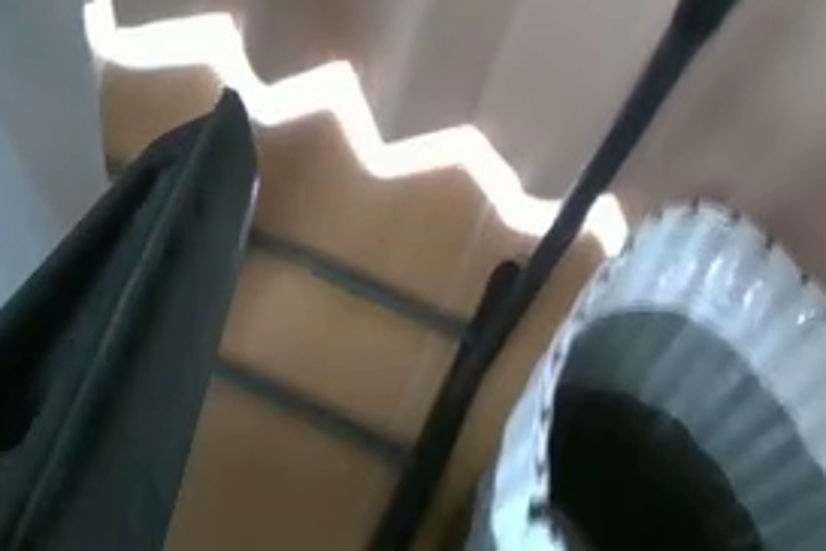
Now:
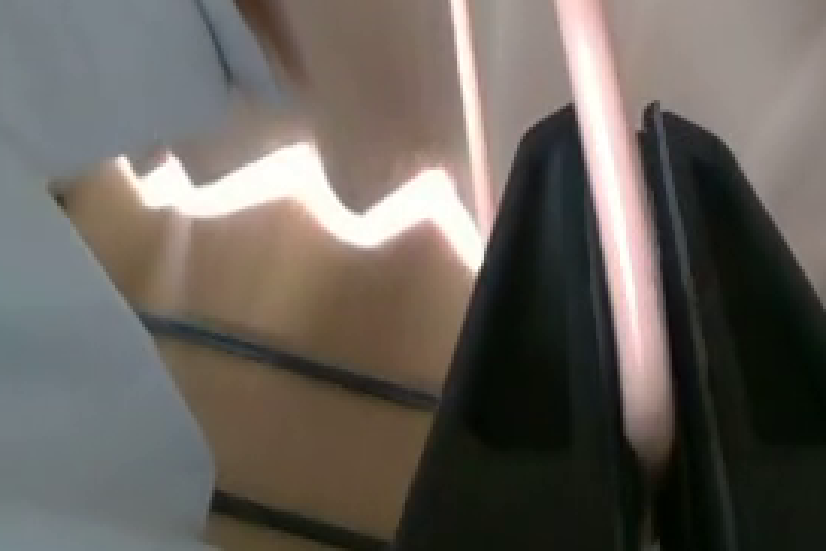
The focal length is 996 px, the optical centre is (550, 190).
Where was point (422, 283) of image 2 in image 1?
[315, 166]
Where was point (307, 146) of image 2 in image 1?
[230, 16]
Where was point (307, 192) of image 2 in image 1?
[221, 61]
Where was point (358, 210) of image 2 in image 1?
[269, 82]
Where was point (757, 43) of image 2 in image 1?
out of view
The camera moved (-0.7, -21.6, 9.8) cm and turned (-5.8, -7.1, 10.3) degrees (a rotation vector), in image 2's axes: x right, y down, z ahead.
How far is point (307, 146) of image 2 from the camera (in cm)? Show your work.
Same point in image 1: (230, 16)
Lens distortion: small
Corrected for the turn = (230, 16) rotated by (5.8, 7.1, -10.3) degrees = (322, -33)
Shift in y = -33 - 146 = -179 px
Pixels from centre = -33 - 190 = -223 px
Depth = (focal length * move down - pixels from centre * move ahead) / shift = (996 * (-21.6) - (-223) * 9.8) / (-179) = (-21513.6 - (-2185.4)) / (-179) = -19328.2 / (-179) = 108.0 cm
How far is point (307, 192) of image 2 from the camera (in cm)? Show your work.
Same point in image 1: (221, 61)
Lens distortion: small
Corrected for the turn = (221, 61) rotated by (5.8, 7.1, -10.3) degrees = (323, 13)
Shift in y = 13 - 192 = -179 px
Pixels from centre = 13 - 190 = -177 px
Depth = (focal length * move down - pixels from centre * move ahead) / shift = (996 * (-21.6) - (-177) * 9.8) / (-179) = (-21513.6 - (-1734.6)) / (-179) = -19779 / (-179) = 110.5 cm
